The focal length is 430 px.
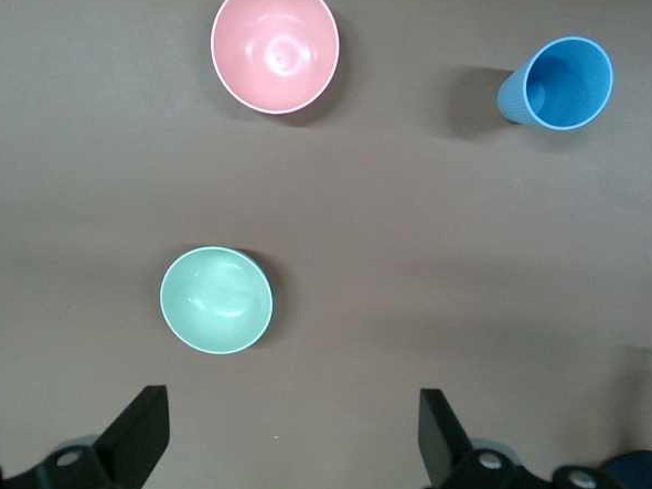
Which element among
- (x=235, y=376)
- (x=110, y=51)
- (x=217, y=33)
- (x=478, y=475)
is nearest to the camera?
(x=478, y=475)

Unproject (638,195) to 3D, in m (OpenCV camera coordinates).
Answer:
(0.381, -0.059, 0.516)

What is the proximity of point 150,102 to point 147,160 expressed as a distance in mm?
70

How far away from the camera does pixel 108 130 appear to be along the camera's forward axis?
0.521 meters

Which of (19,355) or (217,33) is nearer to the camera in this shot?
(217,33)

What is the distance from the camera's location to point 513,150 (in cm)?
51.1

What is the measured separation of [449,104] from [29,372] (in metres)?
0.667

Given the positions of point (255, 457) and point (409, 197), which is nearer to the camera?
point (409, 197)

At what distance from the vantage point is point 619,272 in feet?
1.761

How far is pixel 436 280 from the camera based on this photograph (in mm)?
548

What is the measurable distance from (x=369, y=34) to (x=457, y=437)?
18.71 inches

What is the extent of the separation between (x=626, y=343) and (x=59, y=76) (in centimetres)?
79.2

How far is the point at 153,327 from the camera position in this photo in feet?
1.888

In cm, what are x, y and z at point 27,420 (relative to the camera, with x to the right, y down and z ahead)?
(-43.2, 25.3, 61.2)

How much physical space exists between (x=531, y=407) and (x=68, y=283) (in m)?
0.647

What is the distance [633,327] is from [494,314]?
0.598ft

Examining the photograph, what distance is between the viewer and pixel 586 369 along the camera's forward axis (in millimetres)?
566

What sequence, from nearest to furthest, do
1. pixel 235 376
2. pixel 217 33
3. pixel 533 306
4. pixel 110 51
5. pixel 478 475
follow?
1. pixel 478 475
2. pixel 217 33
3. pixel 110 51
4. pixel 533 306
5. pixel 235 376

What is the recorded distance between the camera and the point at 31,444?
2.034 feet

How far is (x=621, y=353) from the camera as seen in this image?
0.559m

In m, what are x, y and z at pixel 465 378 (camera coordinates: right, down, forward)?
(0.187, 0.180, 0.574)

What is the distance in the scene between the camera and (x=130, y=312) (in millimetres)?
572
